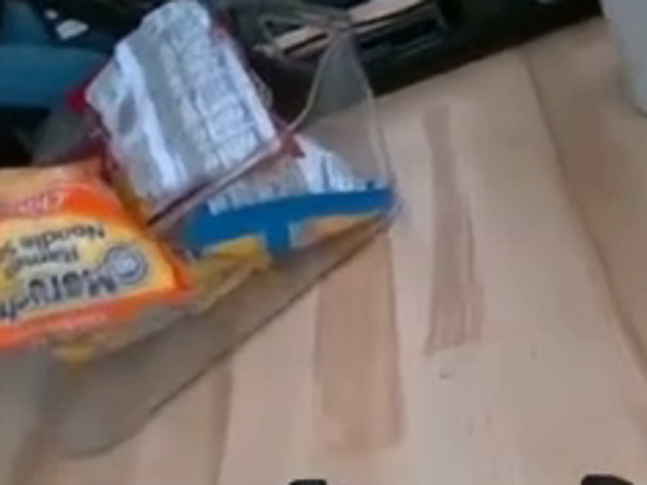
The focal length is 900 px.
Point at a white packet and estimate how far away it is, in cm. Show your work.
Pixel: (182, 89)
Edges: (106, 146), (245, 63)
Span in the image = √((245 - 106)² + (146 - 63)²) = 162 px
True span ≈ 8.9 cm
Distance from the camera = focal length × true span / span in the image = 900 × 8.9 / 162 = 49.4 cm
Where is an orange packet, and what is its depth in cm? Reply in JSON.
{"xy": [31, 256], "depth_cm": 41.5}
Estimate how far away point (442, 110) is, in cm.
57.7
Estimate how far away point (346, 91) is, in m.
0.454
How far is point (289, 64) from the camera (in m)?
0.476
